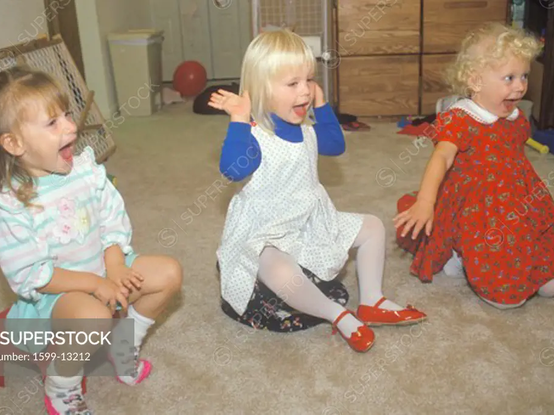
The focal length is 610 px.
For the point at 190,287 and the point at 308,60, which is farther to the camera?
the point at 190,287

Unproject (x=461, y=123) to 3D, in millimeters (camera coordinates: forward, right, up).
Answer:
(1431, 434, 197)

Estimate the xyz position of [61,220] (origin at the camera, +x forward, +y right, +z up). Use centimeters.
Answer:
(109, -39, -2)

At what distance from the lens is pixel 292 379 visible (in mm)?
1180

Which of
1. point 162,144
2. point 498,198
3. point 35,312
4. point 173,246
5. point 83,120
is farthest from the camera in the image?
point 162,144

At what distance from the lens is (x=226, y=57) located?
4.51 metres

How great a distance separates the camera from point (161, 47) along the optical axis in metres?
3.90

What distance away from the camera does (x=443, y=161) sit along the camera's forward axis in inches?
55.3

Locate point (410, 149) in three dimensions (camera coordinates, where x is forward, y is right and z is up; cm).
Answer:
(263, 58, 25)

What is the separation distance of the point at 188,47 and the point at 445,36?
2.12 m

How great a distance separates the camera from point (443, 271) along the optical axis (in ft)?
5.17

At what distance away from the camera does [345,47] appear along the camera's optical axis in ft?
9.92

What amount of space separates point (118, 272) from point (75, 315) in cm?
14

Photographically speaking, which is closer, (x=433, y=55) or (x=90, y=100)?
(x=90, y=100)

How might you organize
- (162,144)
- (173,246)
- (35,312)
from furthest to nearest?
(162,144), (173,246), (35,312)

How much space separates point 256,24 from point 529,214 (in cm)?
204

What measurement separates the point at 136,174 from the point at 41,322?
1406mm

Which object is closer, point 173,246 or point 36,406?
point 36,406

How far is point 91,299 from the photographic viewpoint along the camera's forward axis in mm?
1066

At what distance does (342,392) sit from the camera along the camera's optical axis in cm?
113

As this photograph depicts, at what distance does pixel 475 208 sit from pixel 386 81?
69.9 inches

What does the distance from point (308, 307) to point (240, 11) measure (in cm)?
353

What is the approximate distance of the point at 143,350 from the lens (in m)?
1.28
